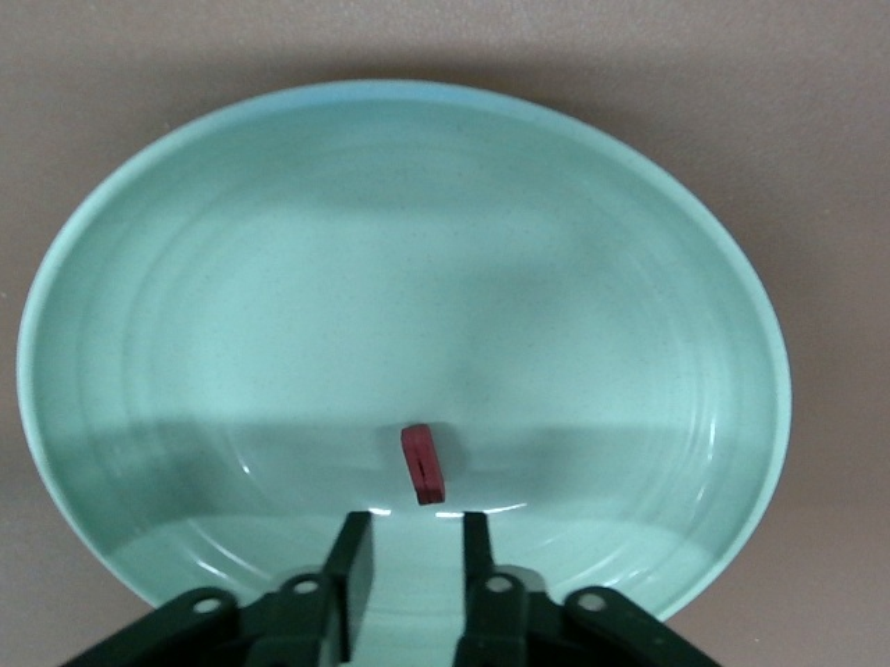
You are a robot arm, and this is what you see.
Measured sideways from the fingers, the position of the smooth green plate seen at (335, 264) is 1.8 centimetres to the left.
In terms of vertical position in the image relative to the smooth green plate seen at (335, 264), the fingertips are further down.
